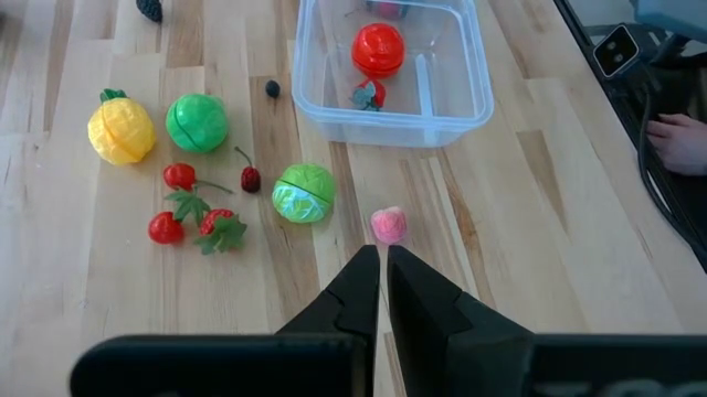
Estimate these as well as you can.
Moving the round red fruit located at (166,231) the least distance sideways to touch a side border, which border, left or right, would it touch?
Options: left | right
left
Swinging the camera left or right: which one points it more away from the yellow fruit located at (122,128)?
Options: right | left
right
If you scatter-plot the objects' pixel coordinates on matplotlib's default y-up axes without inverting them, which of the round red fruit located at (166,231) or the yellow fruit located at (122,128) is plotted higher?
Options: the yellow fruit | the round red fruit
the round red fruit
